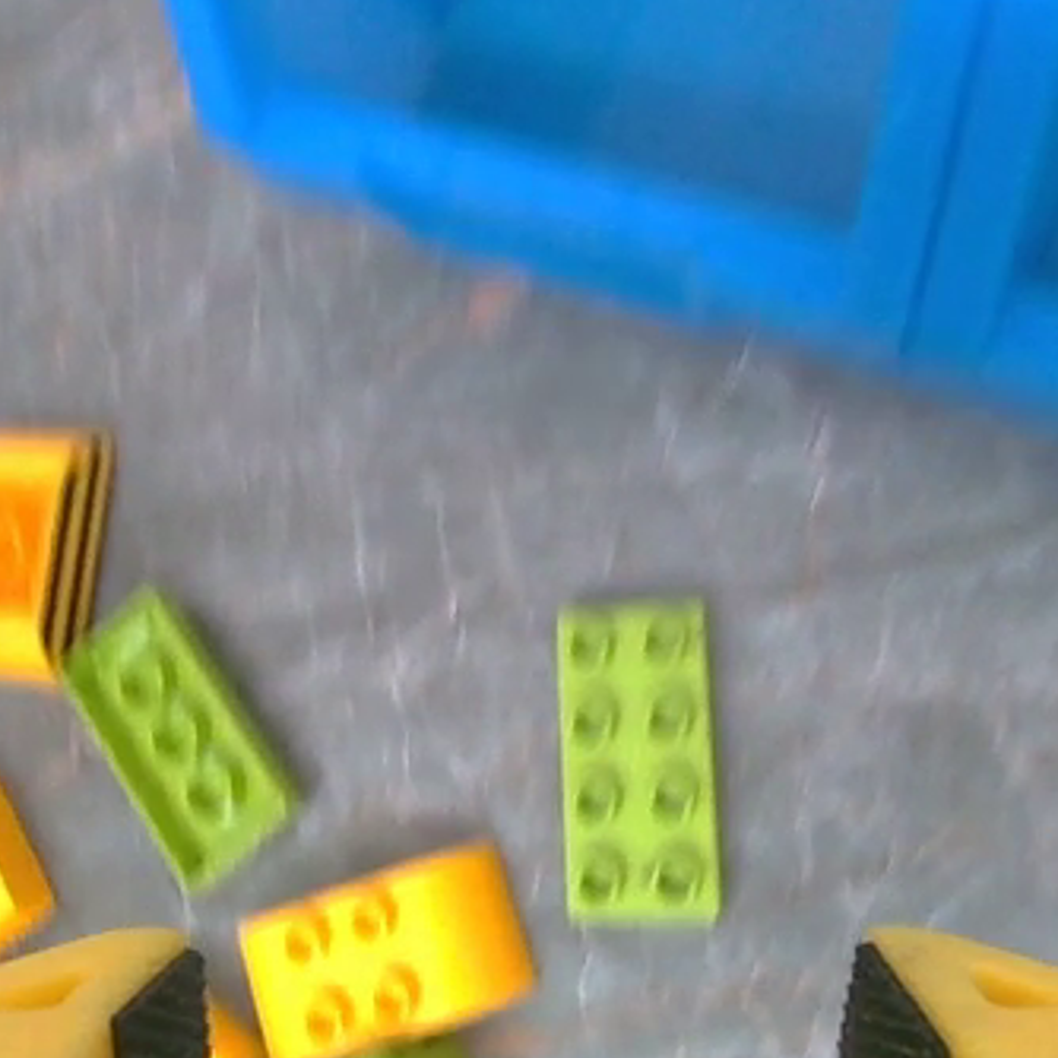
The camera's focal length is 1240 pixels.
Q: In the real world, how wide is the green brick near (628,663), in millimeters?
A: Somewhere near 32 millimeters.
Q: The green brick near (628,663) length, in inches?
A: 2.6 inches or so.
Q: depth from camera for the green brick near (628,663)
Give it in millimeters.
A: Somewhere near 263 millimeters.
